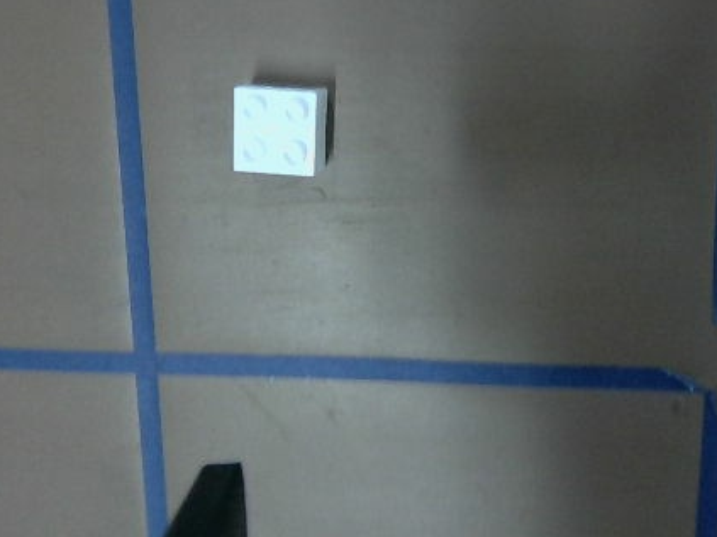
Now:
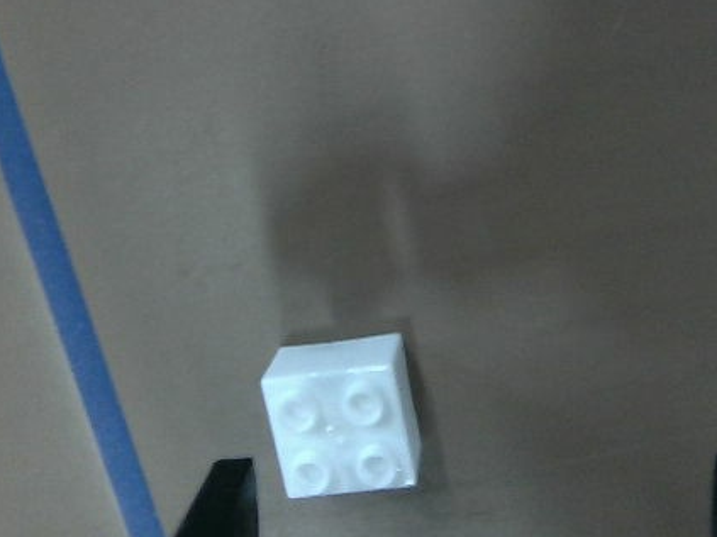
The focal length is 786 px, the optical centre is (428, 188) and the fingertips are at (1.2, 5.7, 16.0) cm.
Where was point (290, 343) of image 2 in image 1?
[258, 81]
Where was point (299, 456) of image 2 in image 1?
[246, 141]
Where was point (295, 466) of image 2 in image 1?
[242, 148]
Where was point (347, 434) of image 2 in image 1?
[279, 135]
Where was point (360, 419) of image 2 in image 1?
[289, 125]
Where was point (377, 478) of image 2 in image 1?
[290, 166]
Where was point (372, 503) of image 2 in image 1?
[283, 185]
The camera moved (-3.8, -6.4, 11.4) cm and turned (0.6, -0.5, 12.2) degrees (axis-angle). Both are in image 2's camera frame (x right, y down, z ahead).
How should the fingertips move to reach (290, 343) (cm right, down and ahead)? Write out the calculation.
Same point in image 1: (258, 81)
Lens distortion: small
Corrected for the turn = (258, 81) rotated by (-0.6, 0.5, -12.2) degrees = (247, 127)
Shift in y = 127 − 343 = -216 px
Pixels from centre = 127 − 188 = -61 px
Depth = (focal length × move down − pixels from centre × move ahead) / shift = (786 × (-6.4) − (-61) × 11.4) / (-216) = (-5030.4 − (-695.4)) / (-216) = -4335 / (-216) = 20.1 cm
Right of the camera = (x − centre x) × depth / focal length = (290 − 428) × 20.1 / 786 = -3.5 cm
Down from the camera = (y − centre y) × depth / focal length = (343 − 188) × 20.1 / 786 = 4.0 cm
From the fingertips = (right, down, depth) − fingertips = (-3.5, 4.0, 20.1) − (1.2, 5.7, 16.0) = (-4.7, -1.7, 4.1) cm
Between the fingers? no
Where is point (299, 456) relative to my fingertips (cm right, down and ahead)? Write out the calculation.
Same point in image 1: (246, 141)
Lens distortion: small
Corrected for the turn = (246, 141) rotated by (-0.6, 0.5, -12.2) degrees = (248, 188)
Shift in y = 188 − 456 = -268 px
Pixels from centre = 188 − 188 = 0 px
Depth = (focal length × move down − pixels from centre × move ahead) / shift = (786 × (-6.4) − 0 × 11.4) / (-268) = (-5030.4 − 0) / (-268) = -5030.4 / (-268) = 18.8 cm
Right of the camera = (x − centre x) × depth / focal length = (299 − 428) × 18.8 / 786 = -3.1 cm
Down from the camera = (y − centre y) × depth / focal length = (456 − 188) × 18.8 / 786 = 6.4 cm
From the fingertips = (right, down, depth) − fingertips = (-3.1, 6.4, 18.8) − (1.2, 5.7, 16.0) = (-4.3, 0.7, 2.8) cm
Between the fingers? no
